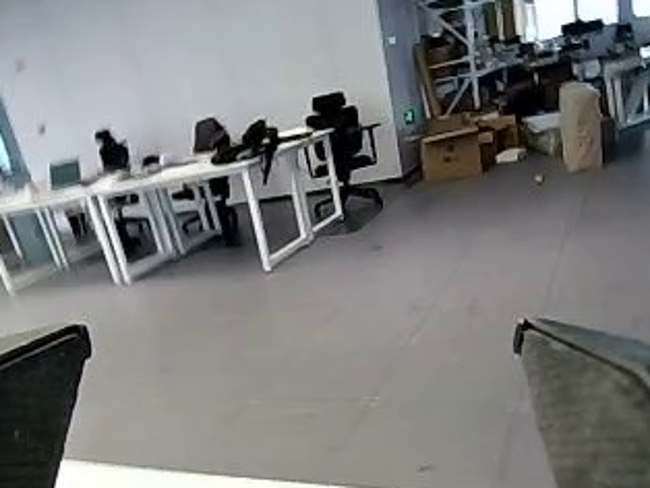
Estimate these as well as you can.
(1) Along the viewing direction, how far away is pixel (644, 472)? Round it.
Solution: 7 cm
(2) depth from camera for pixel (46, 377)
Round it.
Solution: 9 cm
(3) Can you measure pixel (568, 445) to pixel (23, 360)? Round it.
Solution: 7 cm
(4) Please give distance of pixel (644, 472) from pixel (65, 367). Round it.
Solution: 8 cm
